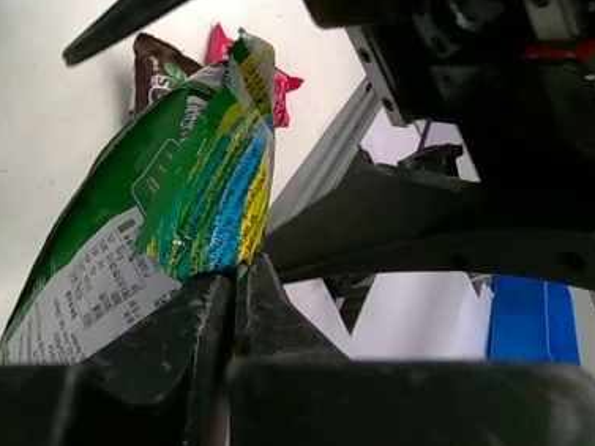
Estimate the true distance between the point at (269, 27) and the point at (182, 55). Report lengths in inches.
My estimate is 8.5 in.

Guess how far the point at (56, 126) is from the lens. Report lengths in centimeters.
Somewhere near 37.4 cm.

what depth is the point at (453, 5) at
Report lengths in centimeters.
Roughly 16.9 cm.

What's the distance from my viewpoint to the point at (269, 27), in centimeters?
Around 62.9 cm.

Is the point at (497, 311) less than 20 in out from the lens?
nope

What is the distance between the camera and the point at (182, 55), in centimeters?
Close to 43.7 cm.

